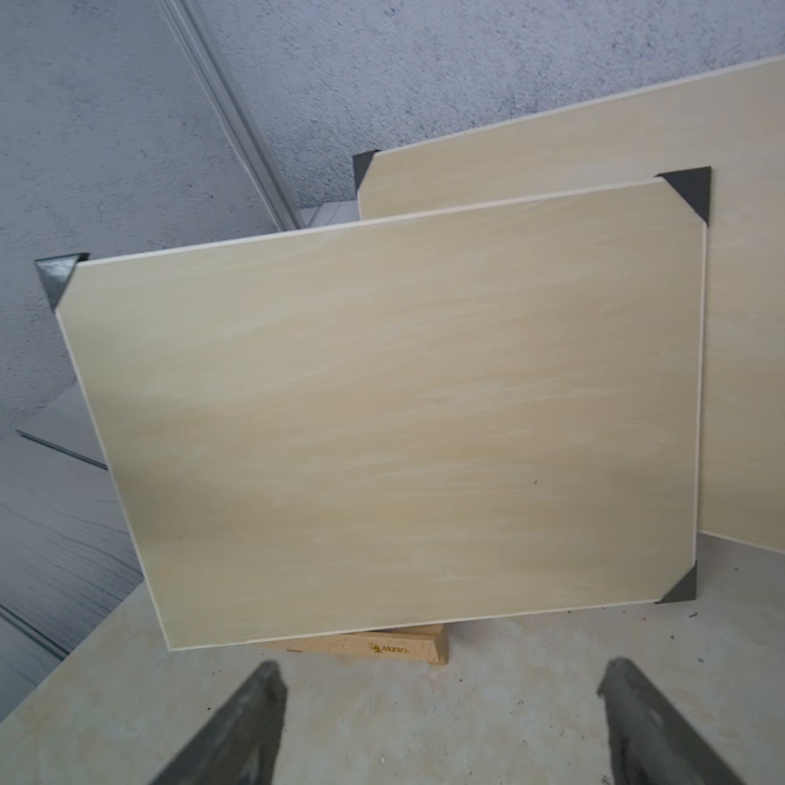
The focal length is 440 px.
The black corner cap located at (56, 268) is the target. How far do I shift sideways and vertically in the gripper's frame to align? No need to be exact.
Move the gripper 26 centimetres left and 4 centimetres up.

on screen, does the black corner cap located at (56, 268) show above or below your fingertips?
In the 2D image, the black corner cap located at (56, 268) is above the fingertips.

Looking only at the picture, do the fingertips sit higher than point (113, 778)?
Yes.

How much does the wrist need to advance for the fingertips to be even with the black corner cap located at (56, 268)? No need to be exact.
Looks like 23 centimetres.

